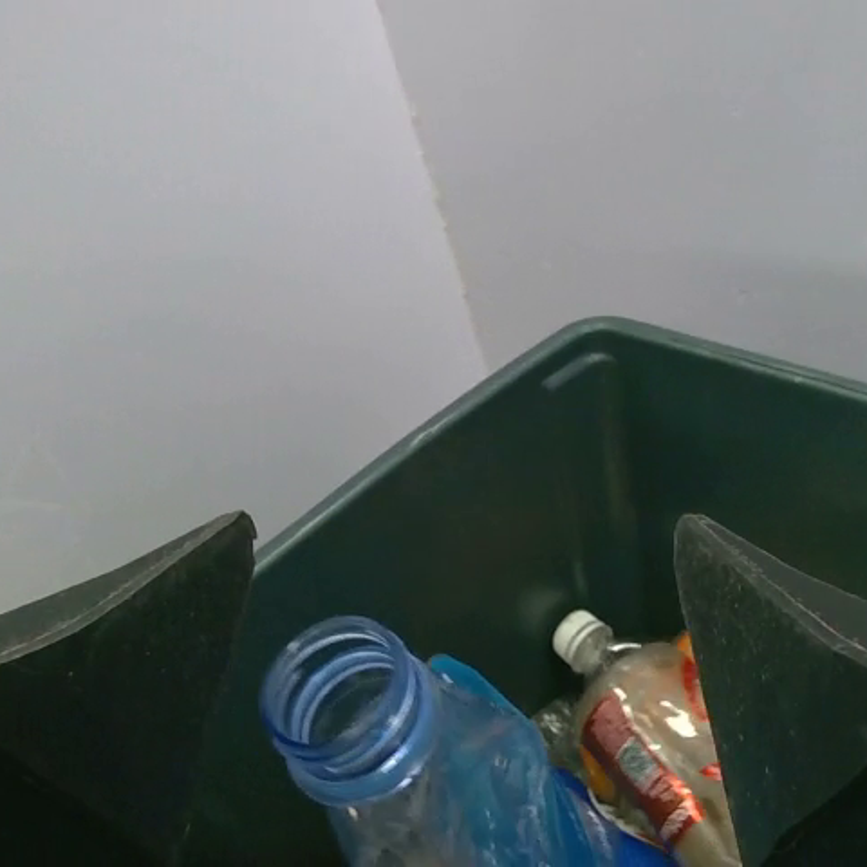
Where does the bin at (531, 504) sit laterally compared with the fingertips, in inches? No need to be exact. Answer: 1 inch to the right.
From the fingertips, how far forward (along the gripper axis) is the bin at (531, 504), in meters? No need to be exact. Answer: Estimated 0.12 meters.
